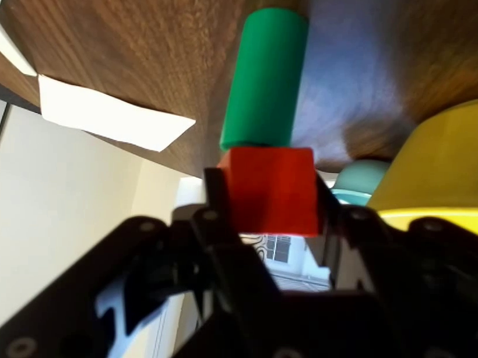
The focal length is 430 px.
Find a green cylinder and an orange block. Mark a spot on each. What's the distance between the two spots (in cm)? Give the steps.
Green cylinder: at (266, 78), depth ≈ 17.4 cm
Orange block: at (271, 190), depth ≈ 14.3 cm
Gap across the image ≈ 4.3 cm
Depth gap = 17.4 − 14.3 = 3.1 cm
Distance = √(gap across the image² + depth gap²) = √(4.3² + 3.1²) = 5.3 cm
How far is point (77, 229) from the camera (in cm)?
158.6
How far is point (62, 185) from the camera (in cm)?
156.8
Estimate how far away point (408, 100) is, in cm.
23.9
